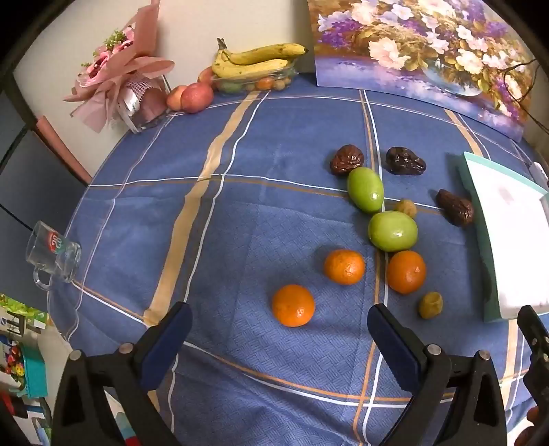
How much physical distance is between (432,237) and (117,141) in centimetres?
73.2

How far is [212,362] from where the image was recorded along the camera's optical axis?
6.50 inches

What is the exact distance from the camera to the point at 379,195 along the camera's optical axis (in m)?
0.189

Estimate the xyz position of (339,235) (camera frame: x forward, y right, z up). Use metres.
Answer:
(0.203, 0.062, 0.005)

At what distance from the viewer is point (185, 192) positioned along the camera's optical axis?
0.265 metres

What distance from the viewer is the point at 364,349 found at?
0.153 metres

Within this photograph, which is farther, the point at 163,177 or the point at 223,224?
the point at 163,177

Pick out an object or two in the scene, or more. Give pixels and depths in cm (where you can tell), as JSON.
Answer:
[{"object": "pink bouquet", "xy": [117, 79]}, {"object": "glass mug", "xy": [55, 254]}, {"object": "blue checked tablecloth", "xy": [240, 206], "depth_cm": 23.8}]

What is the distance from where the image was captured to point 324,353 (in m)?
0.159

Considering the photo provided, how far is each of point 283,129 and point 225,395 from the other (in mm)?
341

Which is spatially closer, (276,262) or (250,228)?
(276,262)

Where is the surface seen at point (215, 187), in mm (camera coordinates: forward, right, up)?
(258, -79, 69)

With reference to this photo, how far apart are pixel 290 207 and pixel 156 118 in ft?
1.471

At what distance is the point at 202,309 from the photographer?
0.636ft

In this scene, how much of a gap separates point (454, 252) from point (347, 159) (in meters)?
0.163

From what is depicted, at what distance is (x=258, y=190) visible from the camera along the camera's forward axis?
24.3cm

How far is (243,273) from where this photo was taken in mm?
203

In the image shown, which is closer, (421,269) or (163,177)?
(421,269)
